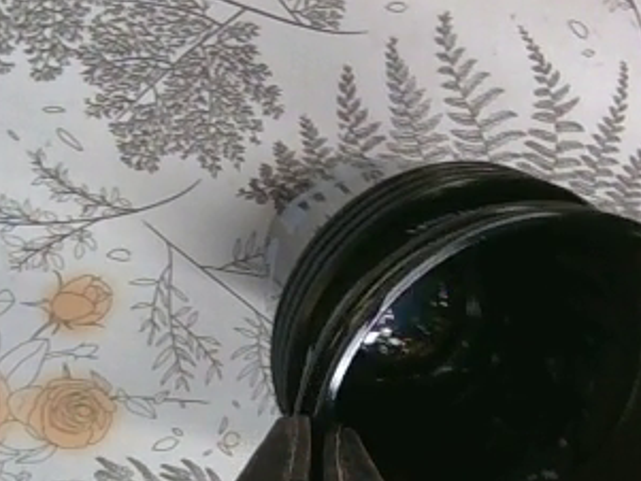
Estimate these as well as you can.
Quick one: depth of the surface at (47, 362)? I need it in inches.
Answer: 10.8 inches.
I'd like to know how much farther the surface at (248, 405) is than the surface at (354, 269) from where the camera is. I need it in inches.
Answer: 5.4 inches.
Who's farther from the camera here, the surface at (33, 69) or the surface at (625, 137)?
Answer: The surface at (625, 137).
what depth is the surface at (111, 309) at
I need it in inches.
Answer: 10.9 inches.
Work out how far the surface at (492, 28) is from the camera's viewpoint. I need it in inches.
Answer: 11.4 inches.
